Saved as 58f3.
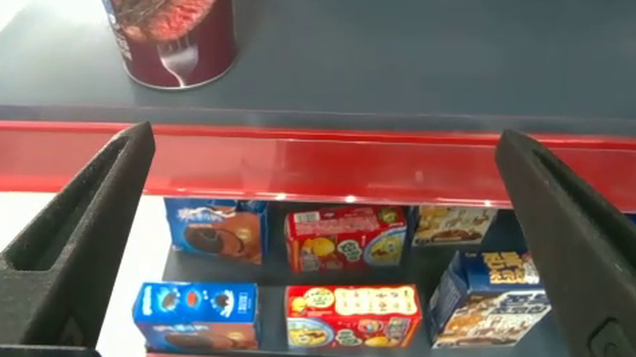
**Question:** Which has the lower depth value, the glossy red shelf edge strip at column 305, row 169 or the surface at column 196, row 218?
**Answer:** the glossy red shelf edge strip at column 305, row 169

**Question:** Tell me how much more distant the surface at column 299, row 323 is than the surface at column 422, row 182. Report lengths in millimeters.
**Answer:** 283 millimetres

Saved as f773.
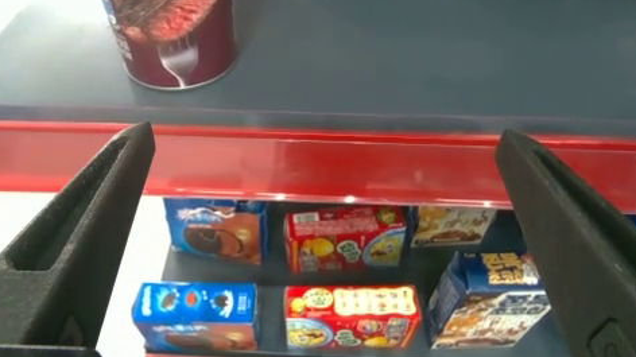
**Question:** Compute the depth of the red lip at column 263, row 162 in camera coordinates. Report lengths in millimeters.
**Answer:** 240 millimetres

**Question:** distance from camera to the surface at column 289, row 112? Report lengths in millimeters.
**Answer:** 237 millimetres

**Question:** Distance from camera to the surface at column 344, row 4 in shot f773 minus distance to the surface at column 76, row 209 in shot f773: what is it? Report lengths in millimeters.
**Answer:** 220 millimetres

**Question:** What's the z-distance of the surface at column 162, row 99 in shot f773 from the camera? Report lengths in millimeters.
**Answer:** 243 millimetres

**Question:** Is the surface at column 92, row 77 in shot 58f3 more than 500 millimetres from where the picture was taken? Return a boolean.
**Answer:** false

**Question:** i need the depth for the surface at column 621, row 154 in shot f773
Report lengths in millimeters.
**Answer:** 235 millimetres

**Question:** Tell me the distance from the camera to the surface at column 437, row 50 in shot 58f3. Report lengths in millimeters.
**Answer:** 277 millimetres

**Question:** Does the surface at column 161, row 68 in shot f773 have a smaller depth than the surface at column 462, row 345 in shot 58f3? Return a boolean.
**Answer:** true

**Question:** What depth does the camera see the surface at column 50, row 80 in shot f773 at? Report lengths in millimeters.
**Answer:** 250 millimetres

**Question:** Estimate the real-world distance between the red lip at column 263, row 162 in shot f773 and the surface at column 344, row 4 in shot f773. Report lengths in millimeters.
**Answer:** 143 millimetres

